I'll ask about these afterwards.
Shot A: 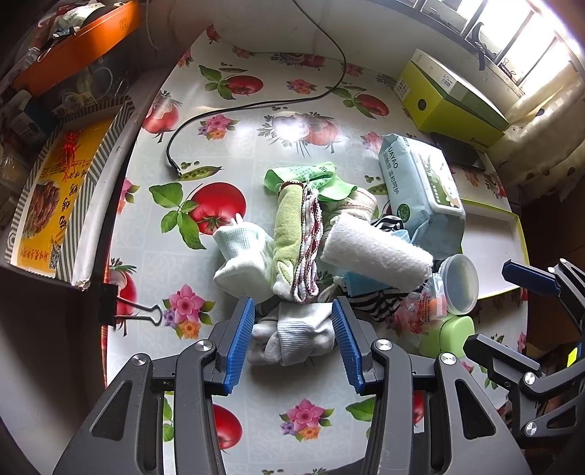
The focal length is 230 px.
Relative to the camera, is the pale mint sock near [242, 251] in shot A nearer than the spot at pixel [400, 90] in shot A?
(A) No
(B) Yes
B
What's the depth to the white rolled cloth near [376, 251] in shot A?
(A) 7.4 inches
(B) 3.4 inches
A
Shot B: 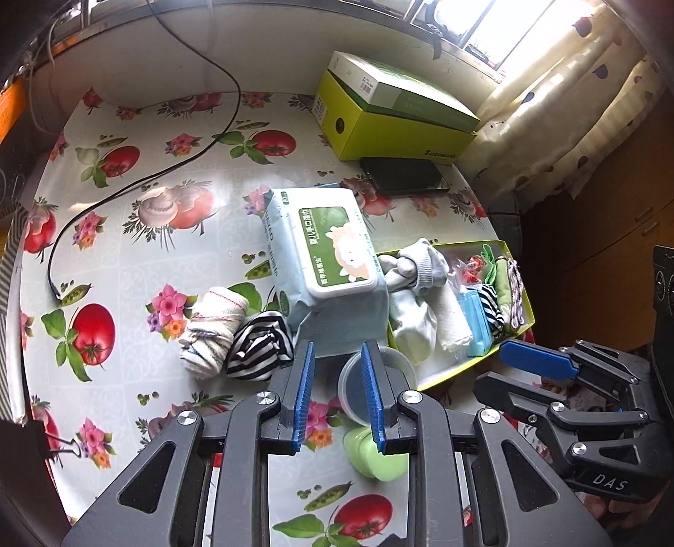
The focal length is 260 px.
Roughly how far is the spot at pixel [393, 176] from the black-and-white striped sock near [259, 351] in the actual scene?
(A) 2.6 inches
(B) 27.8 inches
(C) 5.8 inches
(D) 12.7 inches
D
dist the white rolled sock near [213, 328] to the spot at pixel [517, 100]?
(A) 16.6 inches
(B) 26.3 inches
B
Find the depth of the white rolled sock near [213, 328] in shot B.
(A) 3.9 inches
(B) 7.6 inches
B
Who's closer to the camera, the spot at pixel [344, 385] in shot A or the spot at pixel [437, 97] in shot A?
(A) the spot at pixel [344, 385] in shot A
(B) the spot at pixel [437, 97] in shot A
A
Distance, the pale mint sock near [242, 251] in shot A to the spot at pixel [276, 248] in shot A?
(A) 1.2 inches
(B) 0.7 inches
A
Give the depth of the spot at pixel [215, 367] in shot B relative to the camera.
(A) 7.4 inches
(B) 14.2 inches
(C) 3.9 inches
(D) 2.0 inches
A
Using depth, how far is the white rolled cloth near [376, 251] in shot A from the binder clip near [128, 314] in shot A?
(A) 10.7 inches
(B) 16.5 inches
A
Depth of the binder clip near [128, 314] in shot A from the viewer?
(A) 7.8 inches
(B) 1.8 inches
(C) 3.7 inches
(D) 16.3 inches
A
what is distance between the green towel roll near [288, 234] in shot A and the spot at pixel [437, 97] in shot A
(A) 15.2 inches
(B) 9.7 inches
A
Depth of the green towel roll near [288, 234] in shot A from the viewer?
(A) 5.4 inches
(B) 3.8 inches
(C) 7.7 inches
C
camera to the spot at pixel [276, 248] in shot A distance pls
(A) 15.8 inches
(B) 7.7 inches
B
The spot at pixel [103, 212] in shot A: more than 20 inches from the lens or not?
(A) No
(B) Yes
A
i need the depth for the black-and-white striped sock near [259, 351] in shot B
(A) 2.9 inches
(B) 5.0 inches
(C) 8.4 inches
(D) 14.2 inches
C
